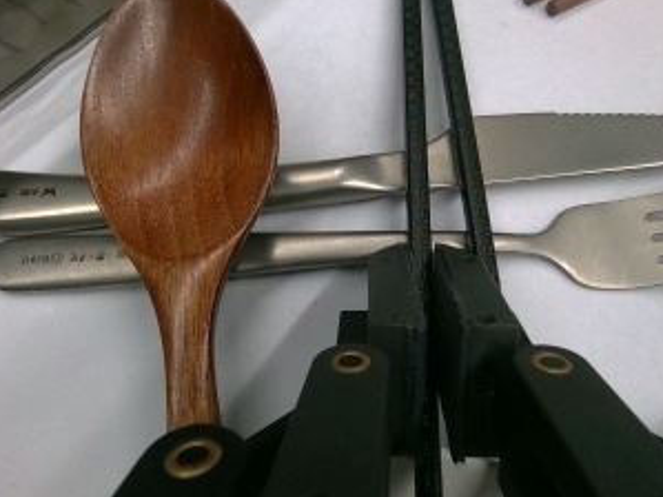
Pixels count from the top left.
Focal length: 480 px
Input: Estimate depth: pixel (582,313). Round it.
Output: Depth: 11 cm.
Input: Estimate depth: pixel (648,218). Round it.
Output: Depth: 11 cm.
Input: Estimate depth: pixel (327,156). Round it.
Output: Depth: 13 cm.
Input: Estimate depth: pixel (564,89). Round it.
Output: Depth: 13 cm.
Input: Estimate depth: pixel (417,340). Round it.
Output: Depth: 7 cm.
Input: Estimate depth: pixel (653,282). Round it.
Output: Depth: 11 cm.
